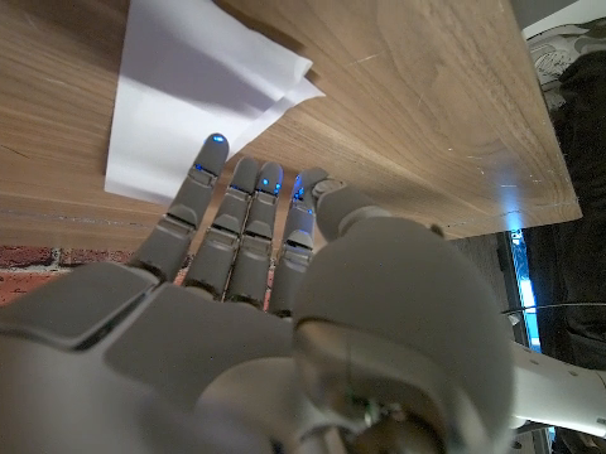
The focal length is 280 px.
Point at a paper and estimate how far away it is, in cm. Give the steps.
Pixel: (211, 80)
Opposite edges: (118, 92), (280, 117)
Size in the image = √((280 - 118)² + (117 - 92)²) = 164 px
Real size ≈ 9.8 cm
Distance from the camera = focal length × real size / size in the image = 280 × 9.8 / 164 = 16.7 cm
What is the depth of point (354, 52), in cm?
14.4
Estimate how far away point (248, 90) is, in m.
0.17
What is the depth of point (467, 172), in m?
0.31
